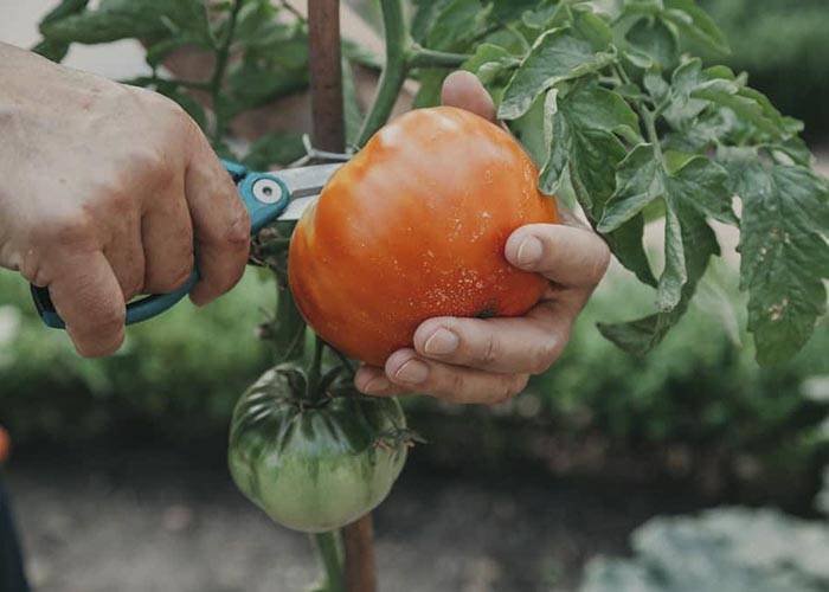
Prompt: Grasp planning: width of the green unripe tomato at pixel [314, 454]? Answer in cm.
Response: 7.1

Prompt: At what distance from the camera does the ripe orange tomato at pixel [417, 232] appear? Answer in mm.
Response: 603

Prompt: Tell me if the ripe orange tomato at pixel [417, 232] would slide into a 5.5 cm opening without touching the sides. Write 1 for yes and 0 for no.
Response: 0

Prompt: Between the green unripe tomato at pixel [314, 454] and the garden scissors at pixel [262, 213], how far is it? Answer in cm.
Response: 10.0

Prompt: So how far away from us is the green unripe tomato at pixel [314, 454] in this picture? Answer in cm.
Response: 68.4

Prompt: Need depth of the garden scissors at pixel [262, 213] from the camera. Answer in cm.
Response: 67.0

